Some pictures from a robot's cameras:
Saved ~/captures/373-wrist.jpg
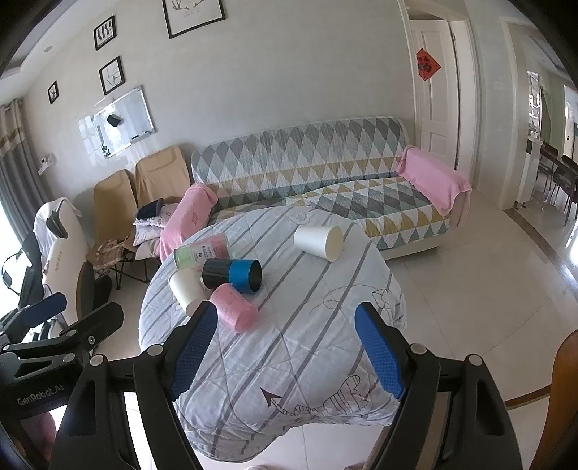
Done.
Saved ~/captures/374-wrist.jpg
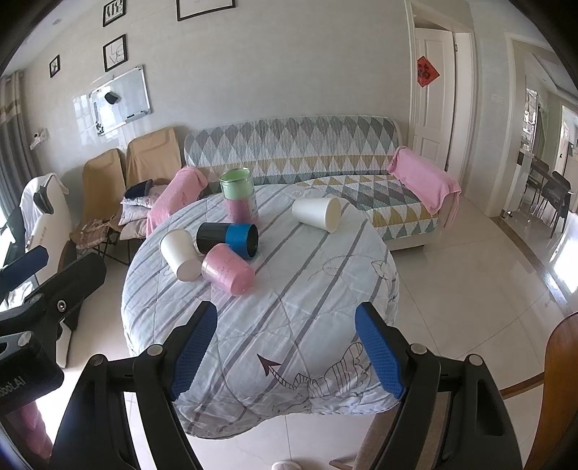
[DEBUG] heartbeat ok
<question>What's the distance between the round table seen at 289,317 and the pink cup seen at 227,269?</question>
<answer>0.11 metres.</answer>
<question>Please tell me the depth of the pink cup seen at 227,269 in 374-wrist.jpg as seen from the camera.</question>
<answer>0.32 metres.</answer>
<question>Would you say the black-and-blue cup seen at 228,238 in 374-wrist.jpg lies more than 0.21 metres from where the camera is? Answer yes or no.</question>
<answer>Yes.</answer>
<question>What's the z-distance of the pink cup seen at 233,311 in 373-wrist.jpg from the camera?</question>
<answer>0.33 metres.</answer>
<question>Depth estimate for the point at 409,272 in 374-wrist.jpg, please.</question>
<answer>1.21 metres.</answer>
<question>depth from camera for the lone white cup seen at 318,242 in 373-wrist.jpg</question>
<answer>0.42 metres.</answer>
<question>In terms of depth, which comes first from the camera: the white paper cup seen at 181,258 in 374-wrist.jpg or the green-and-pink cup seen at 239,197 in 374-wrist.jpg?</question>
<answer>The white paper cup.</answer>
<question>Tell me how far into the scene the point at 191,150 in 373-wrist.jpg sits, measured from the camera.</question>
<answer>1.47 metres.</answer>
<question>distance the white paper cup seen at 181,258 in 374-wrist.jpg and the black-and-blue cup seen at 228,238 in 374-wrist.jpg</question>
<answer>0.09 metres.</answer>
